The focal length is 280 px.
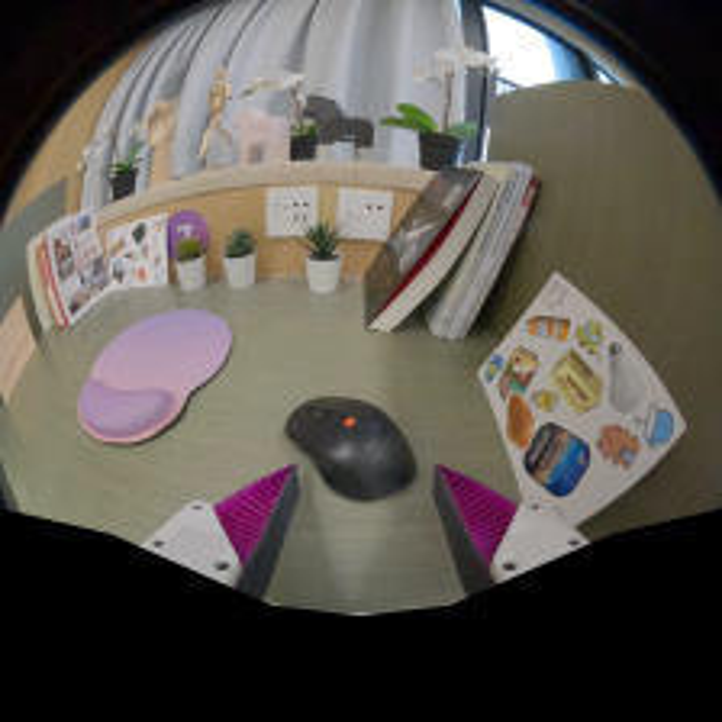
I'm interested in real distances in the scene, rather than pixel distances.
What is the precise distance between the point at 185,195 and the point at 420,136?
0.442 metres

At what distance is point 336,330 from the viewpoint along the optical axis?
362mm

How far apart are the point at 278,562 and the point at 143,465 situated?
148mm

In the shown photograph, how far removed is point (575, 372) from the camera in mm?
185

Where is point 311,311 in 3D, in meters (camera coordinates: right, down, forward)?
(-0.072, -0.070, 0.397)

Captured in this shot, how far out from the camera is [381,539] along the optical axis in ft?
0.544

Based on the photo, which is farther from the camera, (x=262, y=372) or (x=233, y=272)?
(x=233, y=272)

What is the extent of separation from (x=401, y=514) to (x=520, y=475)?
11.3cm

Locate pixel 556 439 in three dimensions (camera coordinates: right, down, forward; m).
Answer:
(0.159, 0.065, 0.183)

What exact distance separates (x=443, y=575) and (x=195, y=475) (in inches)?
7.97

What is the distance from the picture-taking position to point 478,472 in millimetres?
212

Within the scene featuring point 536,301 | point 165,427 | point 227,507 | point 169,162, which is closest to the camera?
point 227,507

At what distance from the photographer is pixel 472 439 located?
0.785ft

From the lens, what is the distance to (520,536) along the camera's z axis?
0.070 metres

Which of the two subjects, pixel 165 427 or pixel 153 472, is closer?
pixel 153 472

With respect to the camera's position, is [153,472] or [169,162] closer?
[153,472]

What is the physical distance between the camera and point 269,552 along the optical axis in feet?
0.277

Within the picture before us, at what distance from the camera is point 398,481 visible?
185 mm

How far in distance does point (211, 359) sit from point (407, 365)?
226mm

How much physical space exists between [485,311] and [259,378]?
332 mm

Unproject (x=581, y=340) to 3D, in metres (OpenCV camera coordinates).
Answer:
(0.188, -0.017, 0.185)

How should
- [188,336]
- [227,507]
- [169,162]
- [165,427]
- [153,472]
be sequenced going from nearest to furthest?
1. [227,507]
2. [153,472]
3. [165,427]
4. [188,336]
5. [169,162]

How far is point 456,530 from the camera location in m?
0.095
